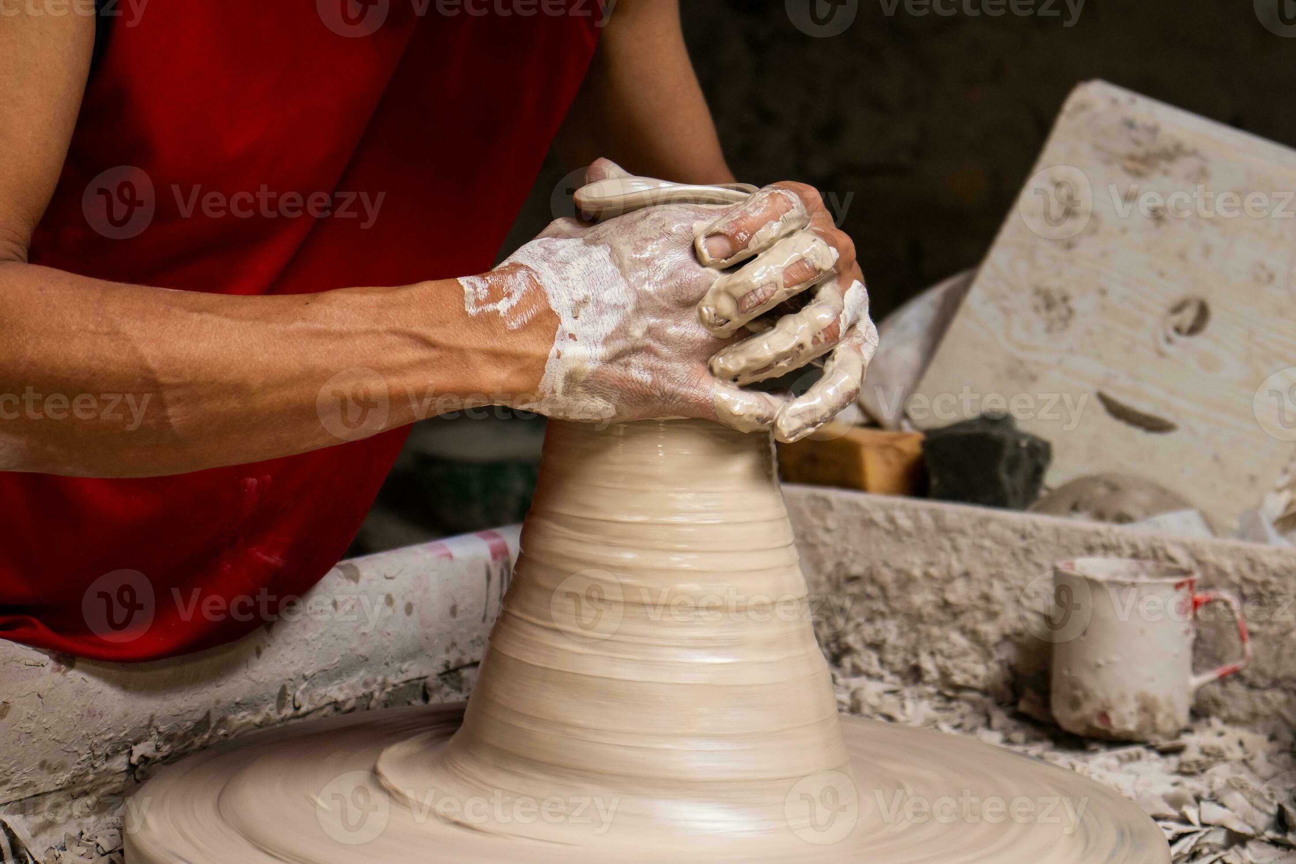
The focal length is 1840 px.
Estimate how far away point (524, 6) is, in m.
0.83
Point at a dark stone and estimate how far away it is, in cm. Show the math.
Location: (986, 463)
Edges: (923, 457), (1047, 468)
Apparent size = sqrt((1047 - 923)**2 + (468 - 457)**2) = 124 px
Actual size ~ 7.1 cm
Depth = focal length * actual size / apparent size = 1840 * 7.1 / 124 = 105.4 cm
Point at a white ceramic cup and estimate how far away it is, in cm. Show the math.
Location: (1129, 646)
Edges: (1119, 737), (1139, 561)
Apparent size = sqrt((1139 - 1119)**2 + (737 - 561)**2) = 177 px
Actual size ~ 8.8 cm
Depth = focal length * actual size / apparent size = 1840 * 8.8 / 177 = 91.5 cm
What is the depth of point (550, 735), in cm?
69.4
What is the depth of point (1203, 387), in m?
1.10
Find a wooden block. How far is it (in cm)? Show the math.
Location: (857, 461)
Edges: (779, 461), (921, 461)
Apparent size = 921 - 779 = 142 px
Actual size ~ 8.3 cm
Depth = focal length * actual size / apparent size = 1840 * 8.3 / 142 = 107.5 cm
